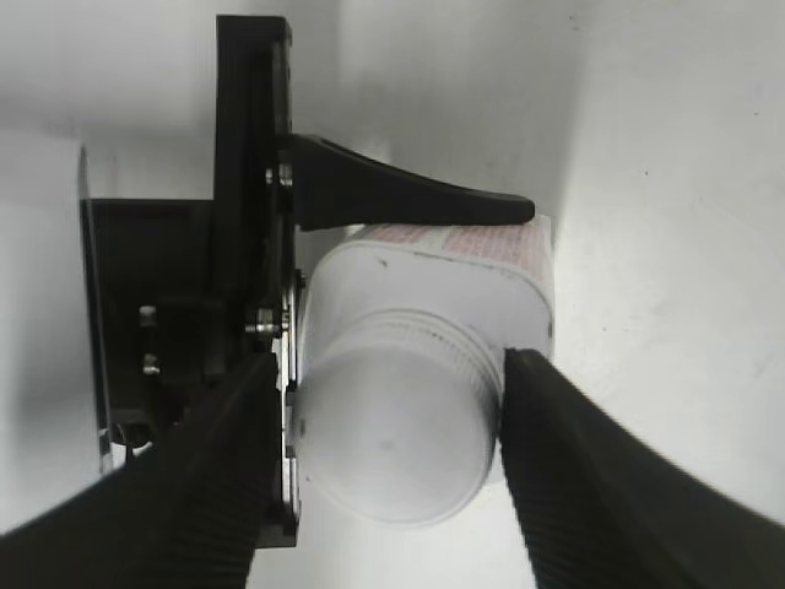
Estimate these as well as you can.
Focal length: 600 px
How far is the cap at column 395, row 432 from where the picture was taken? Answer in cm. 11.2 centimetres
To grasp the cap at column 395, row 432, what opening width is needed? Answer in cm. 3.8 centimetres
